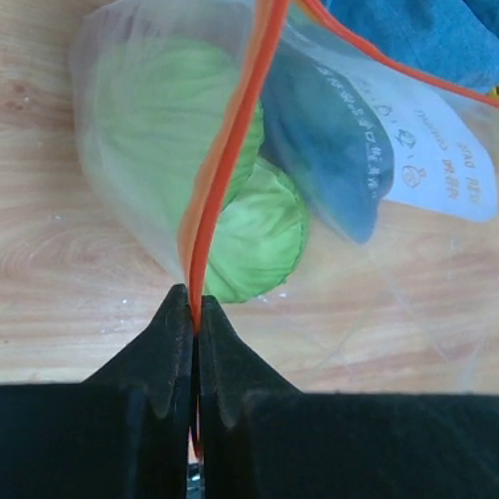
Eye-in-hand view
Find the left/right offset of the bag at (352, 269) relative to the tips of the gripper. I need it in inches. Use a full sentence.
Taken left-right from the claw, the bag at (352, 269) is located 5.2 inches right.
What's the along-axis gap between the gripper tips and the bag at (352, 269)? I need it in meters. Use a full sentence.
Along where the gripper points, the separation between its tips and the bag at (352, 269) is 0.191 meters.
